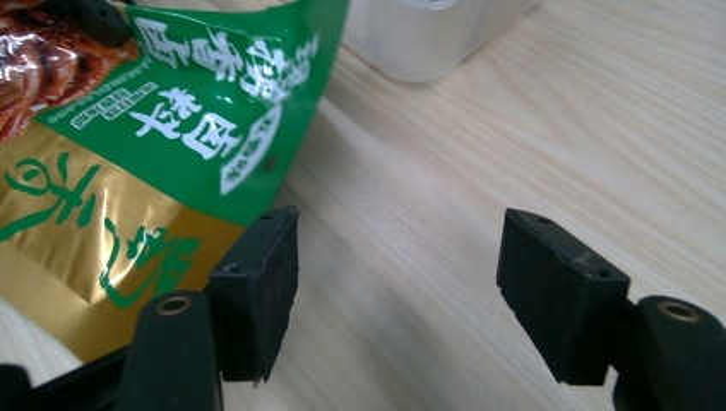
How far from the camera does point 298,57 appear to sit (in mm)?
156

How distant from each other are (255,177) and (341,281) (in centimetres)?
5.5

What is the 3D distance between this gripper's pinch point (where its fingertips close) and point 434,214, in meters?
0.05

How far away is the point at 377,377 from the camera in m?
0.12

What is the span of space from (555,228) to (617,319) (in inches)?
0.91

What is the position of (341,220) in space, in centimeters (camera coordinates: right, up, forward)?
(-0.9, -0.6, 15.2)

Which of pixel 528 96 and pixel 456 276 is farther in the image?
pixel 528 96

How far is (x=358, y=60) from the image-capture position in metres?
0.20

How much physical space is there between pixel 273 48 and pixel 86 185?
0.298 ft

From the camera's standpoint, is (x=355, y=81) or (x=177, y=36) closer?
(x=177, y=36)

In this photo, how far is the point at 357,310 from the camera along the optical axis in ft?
0.45

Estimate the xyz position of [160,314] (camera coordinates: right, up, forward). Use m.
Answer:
(-0.034, -0.018, 0.062)

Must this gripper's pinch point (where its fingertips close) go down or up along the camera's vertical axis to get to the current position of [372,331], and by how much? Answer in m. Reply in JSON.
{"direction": "down", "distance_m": 0.038}

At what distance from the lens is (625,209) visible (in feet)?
0.52

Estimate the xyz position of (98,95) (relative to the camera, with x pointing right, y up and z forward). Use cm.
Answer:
(-11.5, 4.8, 16.1)

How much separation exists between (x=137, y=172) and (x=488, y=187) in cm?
14.4

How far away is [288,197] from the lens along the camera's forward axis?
6.17 inches

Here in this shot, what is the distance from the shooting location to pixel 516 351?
0.13 m

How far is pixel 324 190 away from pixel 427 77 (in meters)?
0.08

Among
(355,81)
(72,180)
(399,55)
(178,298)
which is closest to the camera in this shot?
(178,298)

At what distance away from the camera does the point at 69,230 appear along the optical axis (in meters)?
0.14

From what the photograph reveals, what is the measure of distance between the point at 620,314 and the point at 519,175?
0.11 m

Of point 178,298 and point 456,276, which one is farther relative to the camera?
point 456,276

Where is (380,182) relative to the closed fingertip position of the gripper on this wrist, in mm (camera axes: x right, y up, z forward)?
(-1, 16, 49)

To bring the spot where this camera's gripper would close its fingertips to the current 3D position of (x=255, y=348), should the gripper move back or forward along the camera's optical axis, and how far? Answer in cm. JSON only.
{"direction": "back", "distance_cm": 4.3}

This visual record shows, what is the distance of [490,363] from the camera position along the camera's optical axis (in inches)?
5.04

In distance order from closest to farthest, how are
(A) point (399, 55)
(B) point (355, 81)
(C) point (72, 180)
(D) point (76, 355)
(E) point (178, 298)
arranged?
(E) point (178, 298) < (D) point (76, 355) < (C) point (72, 180) < (A) point (399, 55) < (B) point (355, 81)
